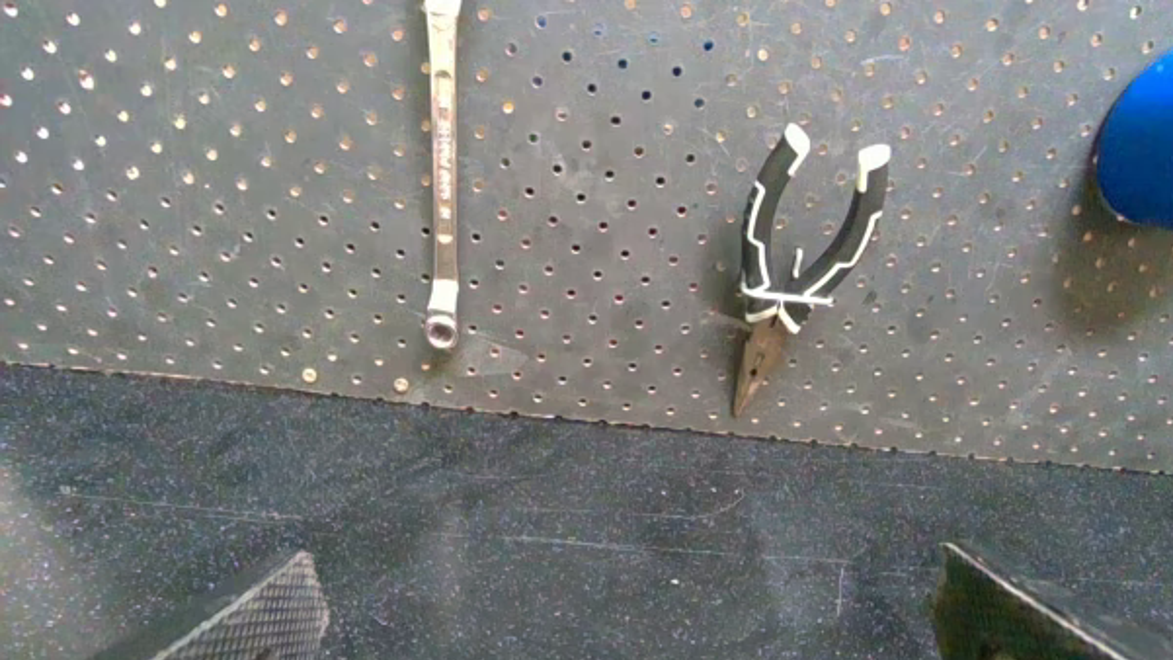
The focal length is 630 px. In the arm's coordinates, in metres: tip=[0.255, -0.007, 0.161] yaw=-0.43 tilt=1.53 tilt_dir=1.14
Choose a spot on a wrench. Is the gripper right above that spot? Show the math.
Wrench: pixel (442, 176)
Where the gripper would land: below the picture
Error right in the picture ≈ -0.097 m
Error up in the picture ≈ 0.238 m
Picture right, in the arm's axes = (cos(yaw), sin(yaw)) = (cos(-0.43), sin(-0.43)) = (0.909, -0.417)
Picture up, in the arm's axes = (-sin(yaw), cos(yaw)) = (0.417, 0.909)
Move = error right × picture right + error up × picture up = -0.097 × (0.909, -0.417) + 0.238 × (0.417, 0.909) = (0.011, 0.257) m
Goal = tip + move = (0.255, -0.007) + (0.011, 0.257) = (0.266, 0.250) m
Distance to move = √(0.011² + 0.257²) = 0.257 m
Lined up (within 0.02 m)? 0.257 ≥ 0.02, so no
